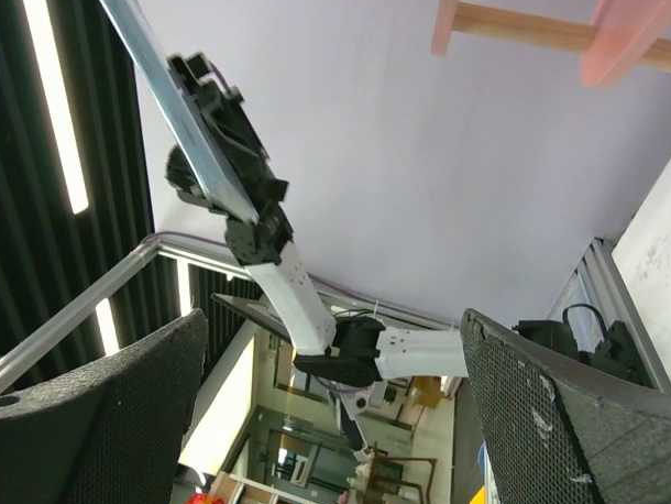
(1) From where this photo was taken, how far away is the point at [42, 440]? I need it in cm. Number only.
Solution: 6.5
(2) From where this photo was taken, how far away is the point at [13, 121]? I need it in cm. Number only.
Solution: 187.6
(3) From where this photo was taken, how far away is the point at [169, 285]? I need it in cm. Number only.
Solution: 352.6
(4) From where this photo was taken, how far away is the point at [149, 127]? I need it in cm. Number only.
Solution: 90.6
